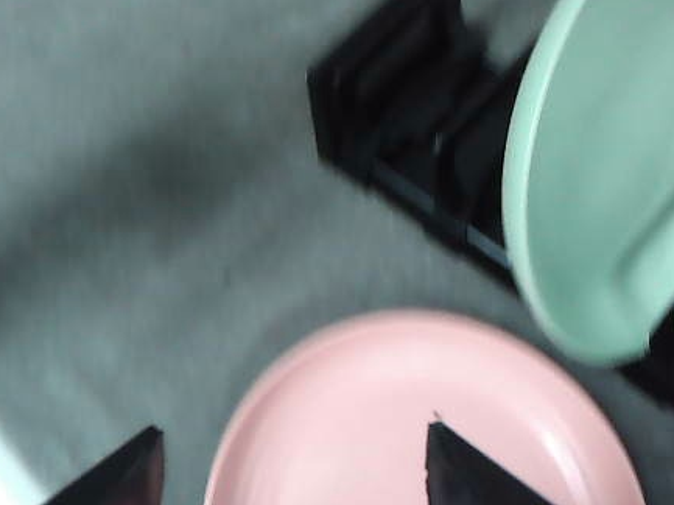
The green plate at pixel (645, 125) lies ahead of the gripper tips, along the gripper axis, by 232 millimeters.
As shown by the wrist cam, the gripper reaches the green plate in aim by moving up.
For the fingers to line up with the green plate, the hand should shift 166 millimeters right.
